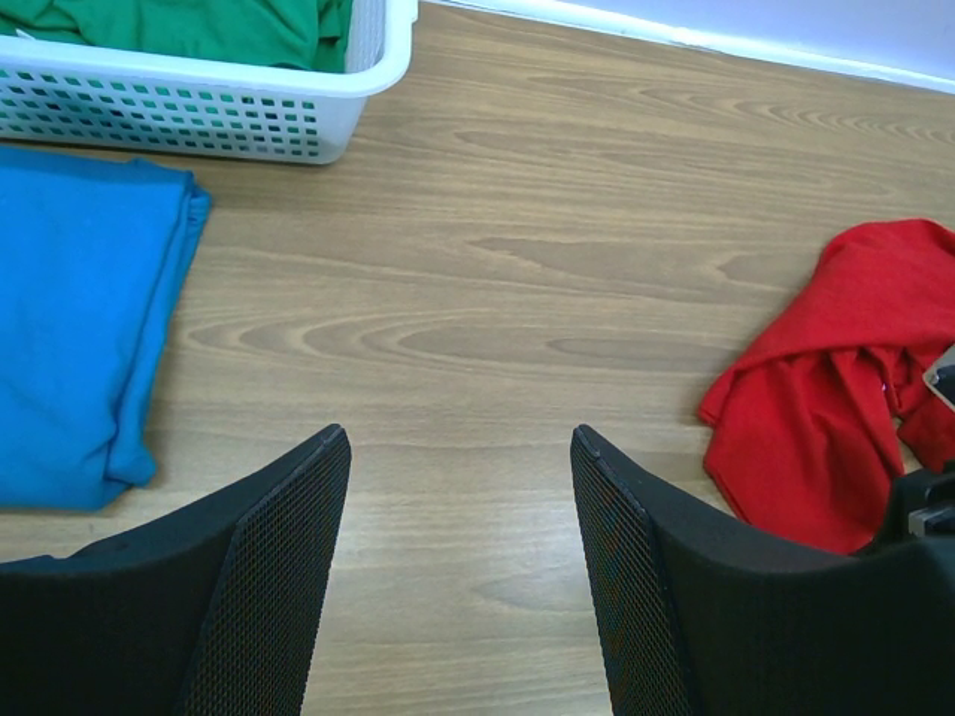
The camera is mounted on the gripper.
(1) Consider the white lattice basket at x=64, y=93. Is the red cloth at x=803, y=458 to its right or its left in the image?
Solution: right
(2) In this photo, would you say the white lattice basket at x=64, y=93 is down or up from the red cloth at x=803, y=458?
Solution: up
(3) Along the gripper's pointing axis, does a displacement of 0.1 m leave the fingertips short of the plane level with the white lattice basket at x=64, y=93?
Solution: yes
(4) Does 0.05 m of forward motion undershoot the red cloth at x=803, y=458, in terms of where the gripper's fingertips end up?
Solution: yes
